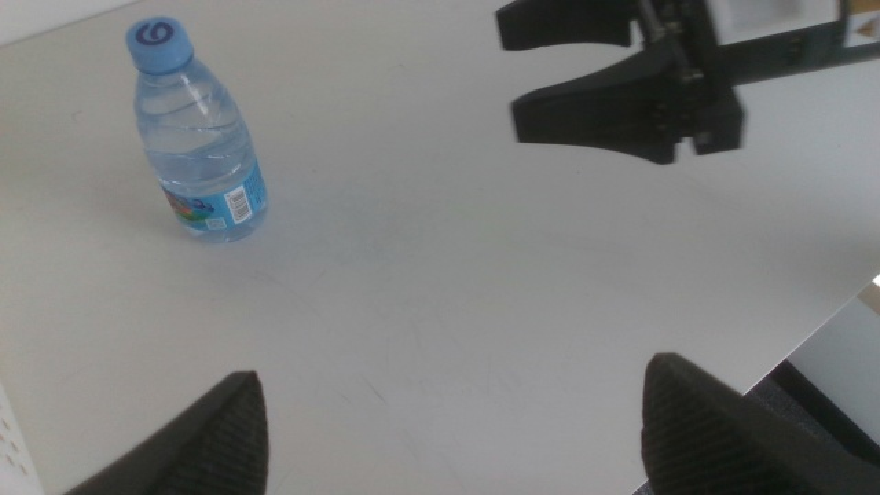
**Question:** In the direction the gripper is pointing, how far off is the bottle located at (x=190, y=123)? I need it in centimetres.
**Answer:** Something like 26.1 cm.

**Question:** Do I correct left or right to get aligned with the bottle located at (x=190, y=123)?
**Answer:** For the bottle located at (x=190, y=123), it's left.

